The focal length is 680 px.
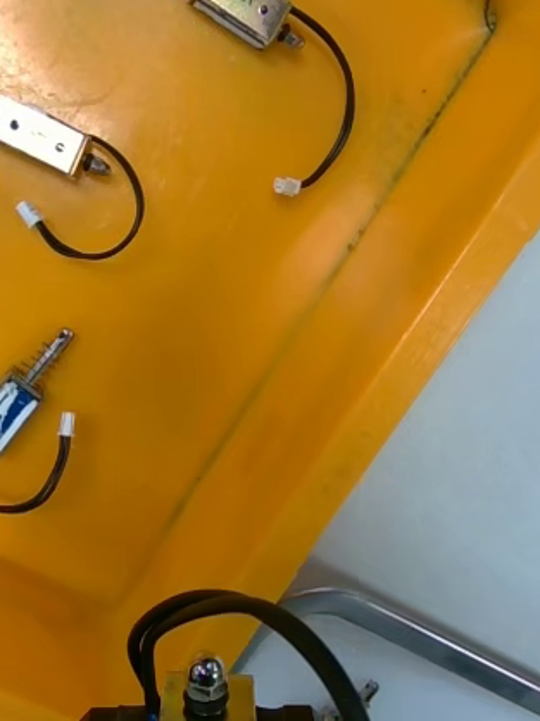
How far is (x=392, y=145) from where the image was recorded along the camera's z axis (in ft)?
0.834

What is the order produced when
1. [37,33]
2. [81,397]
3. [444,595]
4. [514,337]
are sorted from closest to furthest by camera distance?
1. [37,33]
2. [81,397]
3. [514,337]
4. [444,595]

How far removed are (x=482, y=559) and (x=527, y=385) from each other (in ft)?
0.265

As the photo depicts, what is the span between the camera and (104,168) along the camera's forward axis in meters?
0.222

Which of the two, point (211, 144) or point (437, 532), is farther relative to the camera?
point (437, 532)

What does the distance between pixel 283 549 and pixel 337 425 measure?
0.137ft

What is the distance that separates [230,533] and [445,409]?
11.2cm

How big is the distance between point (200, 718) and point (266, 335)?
179mm

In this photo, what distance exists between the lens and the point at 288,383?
245 mm

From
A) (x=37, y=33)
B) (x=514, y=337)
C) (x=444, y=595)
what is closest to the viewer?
(x=37, y=33)

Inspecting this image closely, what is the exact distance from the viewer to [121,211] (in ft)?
0.774

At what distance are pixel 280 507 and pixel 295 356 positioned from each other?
0.067 meters

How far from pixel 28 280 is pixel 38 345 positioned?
0.024 metres

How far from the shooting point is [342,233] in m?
0.257

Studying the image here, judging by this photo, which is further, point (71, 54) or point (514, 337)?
point (514, 337)

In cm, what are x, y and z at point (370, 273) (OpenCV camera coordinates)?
(3.4, -2.9, 23.7)

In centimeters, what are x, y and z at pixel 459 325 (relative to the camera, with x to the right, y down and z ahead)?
(5.4, -1.0, 20.2)

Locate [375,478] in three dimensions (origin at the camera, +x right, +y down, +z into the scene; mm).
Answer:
(43, 49, 285)

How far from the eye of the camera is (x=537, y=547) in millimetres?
313

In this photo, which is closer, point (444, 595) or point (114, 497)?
point (114, 497)

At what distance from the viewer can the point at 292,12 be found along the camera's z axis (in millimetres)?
233

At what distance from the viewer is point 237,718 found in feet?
0.301

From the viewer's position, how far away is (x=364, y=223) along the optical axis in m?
0.258
